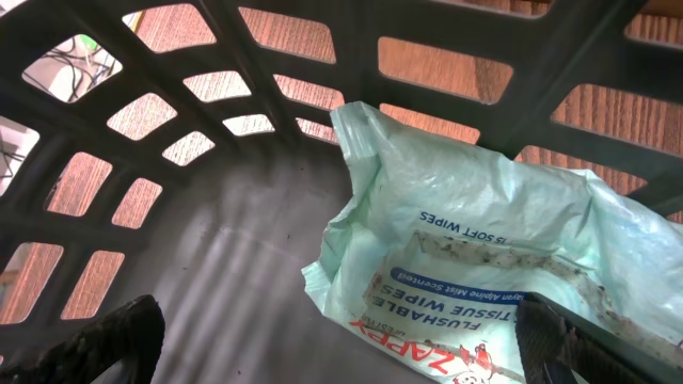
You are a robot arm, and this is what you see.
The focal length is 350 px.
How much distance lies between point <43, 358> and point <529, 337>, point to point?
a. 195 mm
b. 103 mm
b. 103 mm
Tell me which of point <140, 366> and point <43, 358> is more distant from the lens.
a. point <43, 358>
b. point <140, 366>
b. point <140, 366>
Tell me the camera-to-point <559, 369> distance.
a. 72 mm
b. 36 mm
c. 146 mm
a. 72 mm
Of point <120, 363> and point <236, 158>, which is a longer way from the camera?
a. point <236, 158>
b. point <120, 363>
a. point <236, 158>
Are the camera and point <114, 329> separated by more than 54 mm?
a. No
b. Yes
b. Yes
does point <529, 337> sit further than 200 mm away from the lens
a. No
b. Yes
a. No
